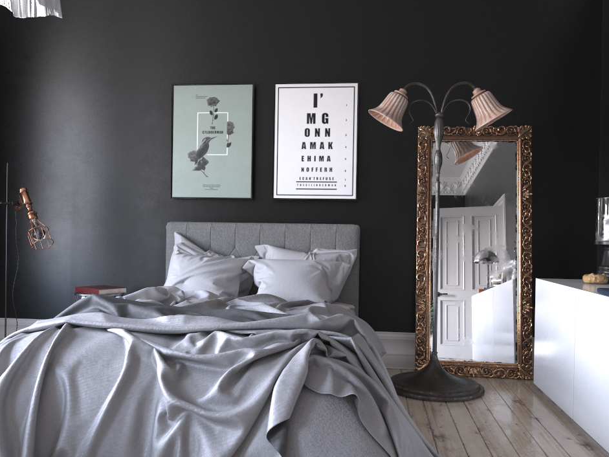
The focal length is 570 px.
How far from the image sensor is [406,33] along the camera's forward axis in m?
5.23

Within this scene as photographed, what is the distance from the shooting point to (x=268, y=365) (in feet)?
8.60

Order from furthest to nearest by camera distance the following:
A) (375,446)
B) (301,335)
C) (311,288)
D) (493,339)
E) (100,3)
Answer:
(100,3)
(493,339)
(311,288)
(301,335)
(375,446)

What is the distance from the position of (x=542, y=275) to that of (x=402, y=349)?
4.58ft

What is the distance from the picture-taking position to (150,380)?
8.69 feet

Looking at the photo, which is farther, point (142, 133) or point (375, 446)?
point (142, 133)

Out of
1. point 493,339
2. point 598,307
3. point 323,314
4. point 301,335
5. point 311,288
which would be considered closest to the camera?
point 301,335

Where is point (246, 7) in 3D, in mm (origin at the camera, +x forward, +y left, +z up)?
(5414, 544, 2065)

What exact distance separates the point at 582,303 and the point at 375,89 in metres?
2.68

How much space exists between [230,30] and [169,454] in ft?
13.5

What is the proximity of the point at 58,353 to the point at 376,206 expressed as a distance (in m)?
3.17

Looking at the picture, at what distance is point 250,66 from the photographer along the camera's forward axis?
540 cm

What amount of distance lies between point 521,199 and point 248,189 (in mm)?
2439

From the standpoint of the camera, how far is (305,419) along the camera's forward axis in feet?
8.02

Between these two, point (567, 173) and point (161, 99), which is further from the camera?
point (161, 99)

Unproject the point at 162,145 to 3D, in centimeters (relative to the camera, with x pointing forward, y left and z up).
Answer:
(550, 135, 79)

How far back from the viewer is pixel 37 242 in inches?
222

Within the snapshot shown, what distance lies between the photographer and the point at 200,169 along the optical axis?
5398 mm

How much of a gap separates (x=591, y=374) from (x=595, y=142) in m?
2.48

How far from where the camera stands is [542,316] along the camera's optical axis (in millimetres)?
4348

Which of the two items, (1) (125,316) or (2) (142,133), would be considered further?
(2) (142,133)

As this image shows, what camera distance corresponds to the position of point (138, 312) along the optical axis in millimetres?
3254

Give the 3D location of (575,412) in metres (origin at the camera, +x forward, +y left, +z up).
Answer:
(3.58, -1.71, -1.16)
